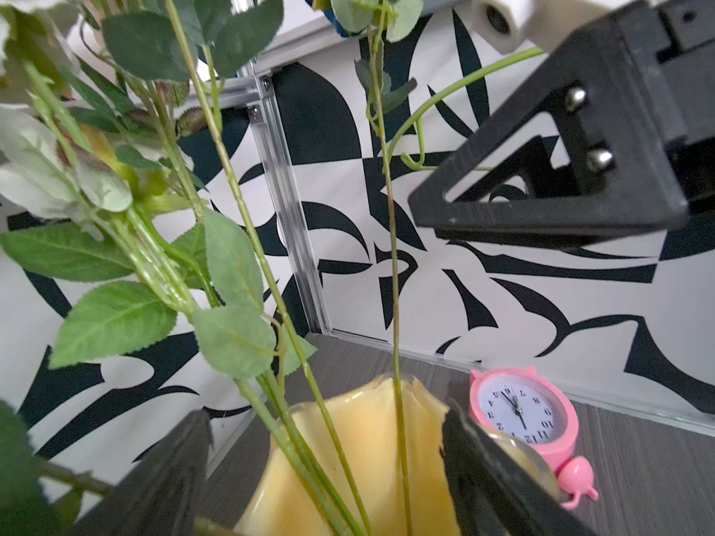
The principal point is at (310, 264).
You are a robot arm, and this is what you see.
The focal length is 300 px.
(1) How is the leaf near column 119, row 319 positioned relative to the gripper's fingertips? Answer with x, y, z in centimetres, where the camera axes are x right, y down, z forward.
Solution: (-8.5, -2.6, 3.2)
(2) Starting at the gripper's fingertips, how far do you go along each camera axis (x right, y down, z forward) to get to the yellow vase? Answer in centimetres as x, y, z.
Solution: (-2.0, 6.9, 5.6)
